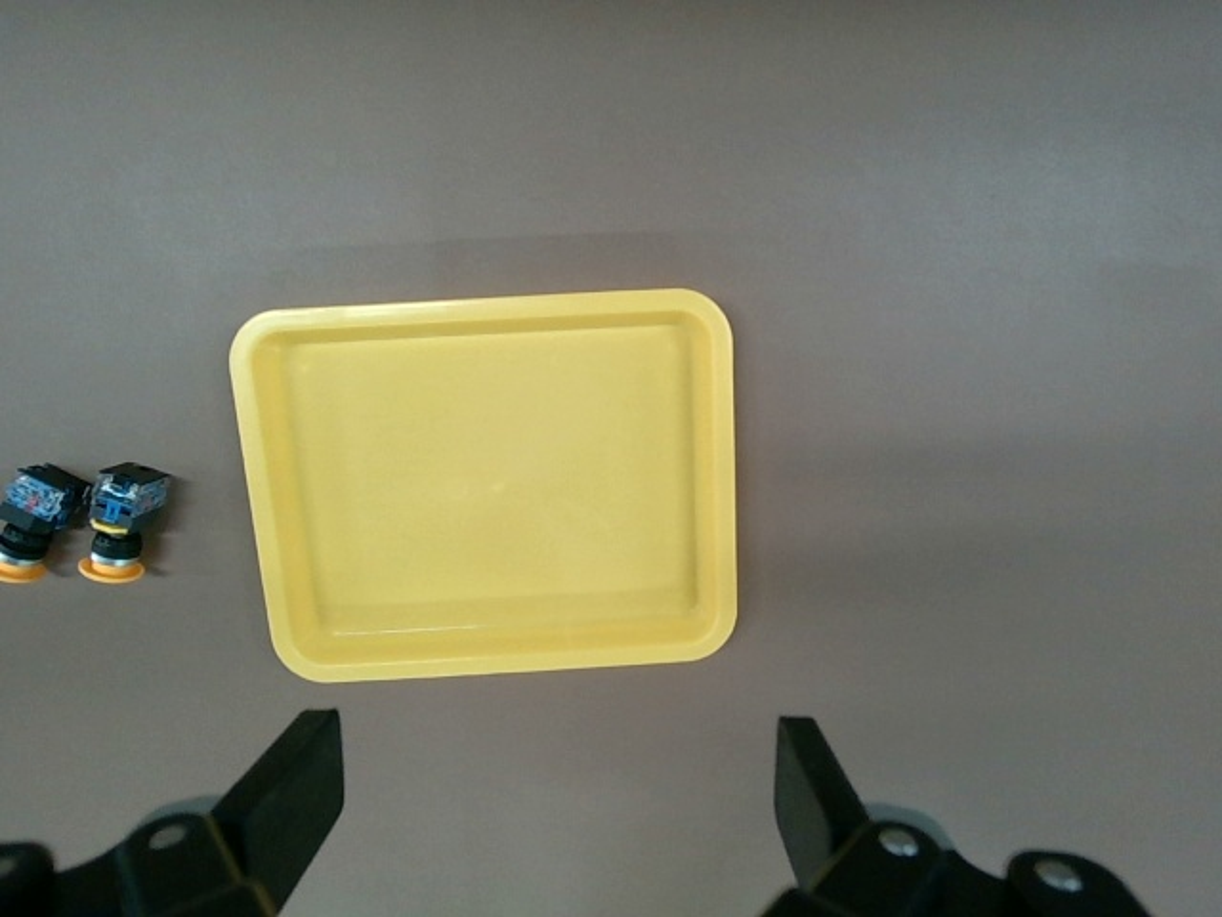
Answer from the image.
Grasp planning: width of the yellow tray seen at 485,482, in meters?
~0.336 meters
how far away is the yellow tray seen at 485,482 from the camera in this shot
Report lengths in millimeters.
~535 millimeters
